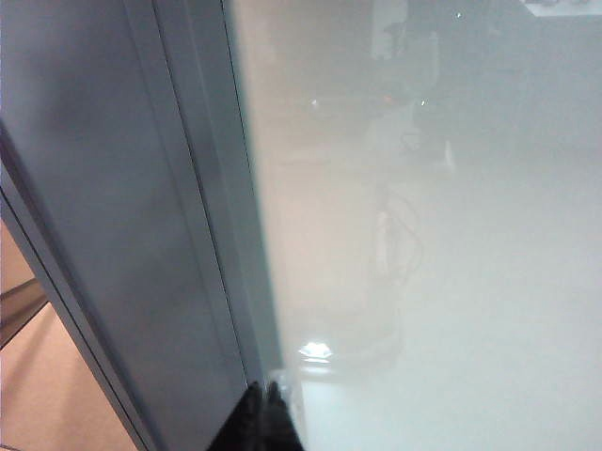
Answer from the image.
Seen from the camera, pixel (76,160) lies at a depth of 449 mm.
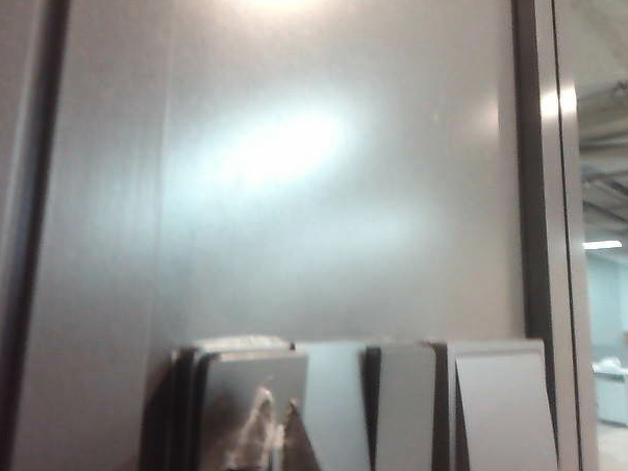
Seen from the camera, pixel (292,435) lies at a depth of 85 mm.
